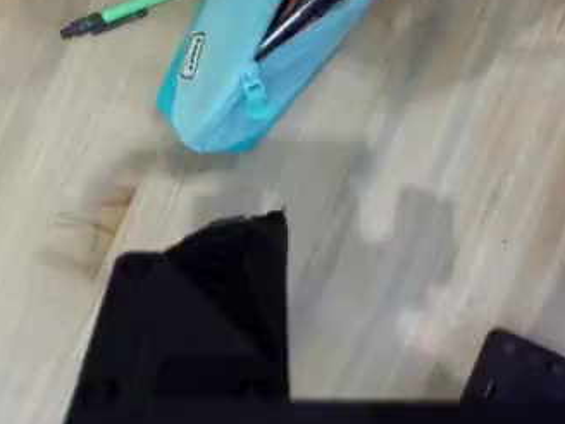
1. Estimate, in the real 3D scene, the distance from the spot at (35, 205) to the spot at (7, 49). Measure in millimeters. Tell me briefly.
approx 118 mm
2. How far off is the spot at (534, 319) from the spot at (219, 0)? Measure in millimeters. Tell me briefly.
Best guess: 335 mm.
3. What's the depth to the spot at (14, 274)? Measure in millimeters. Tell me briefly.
Roughly 464 mm.
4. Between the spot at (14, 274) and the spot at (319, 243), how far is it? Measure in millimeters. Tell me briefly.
Around 225 mm.
